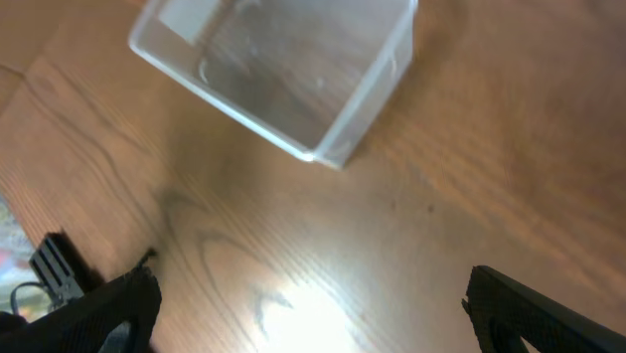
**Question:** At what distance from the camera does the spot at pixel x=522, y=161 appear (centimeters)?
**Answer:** Roughly 31.2 centimeters from the viewpoint.

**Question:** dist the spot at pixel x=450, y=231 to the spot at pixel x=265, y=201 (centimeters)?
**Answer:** roughly 21.5 centimeters

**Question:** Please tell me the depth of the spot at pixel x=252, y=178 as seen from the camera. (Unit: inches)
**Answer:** The camera is 16.5 inches from the spot at pixel x=252, y=178.

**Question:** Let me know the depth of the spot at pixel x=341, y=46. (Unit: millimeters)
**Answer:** Roughly 408 millimeters from the viewpoint.

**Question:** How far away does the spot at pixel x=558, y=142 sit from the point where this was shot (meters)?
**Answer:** The camera is 0.304 meters from the spot at pixel x=558, y=142.

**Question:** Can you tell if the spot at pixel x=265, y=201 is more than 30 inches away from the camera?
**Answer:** No

